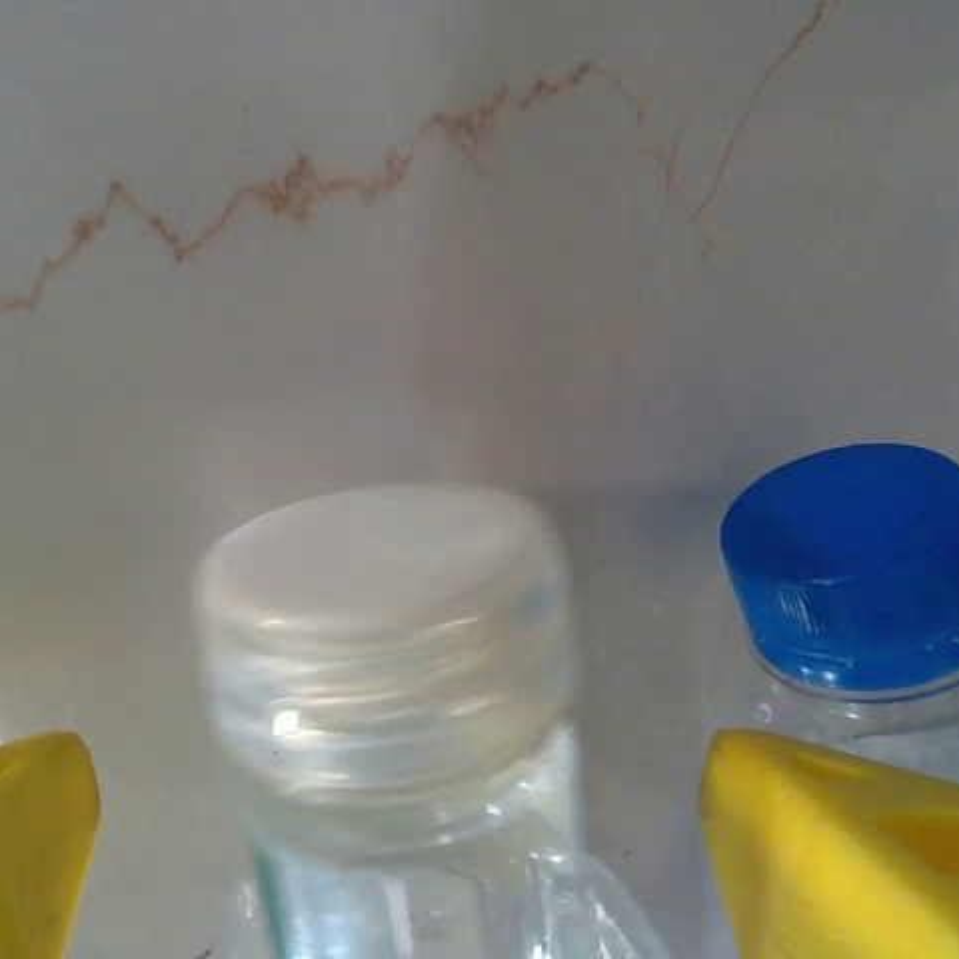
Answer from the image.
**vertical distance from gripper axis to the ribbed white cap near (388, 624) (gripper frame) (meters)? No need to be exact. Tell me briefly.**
Shift 0.01 m up to line up.

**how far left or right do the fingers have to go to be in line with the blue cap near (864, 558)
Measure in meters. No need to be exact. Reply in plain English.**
0.05 m right to line up with the blue cap near (864, 558).

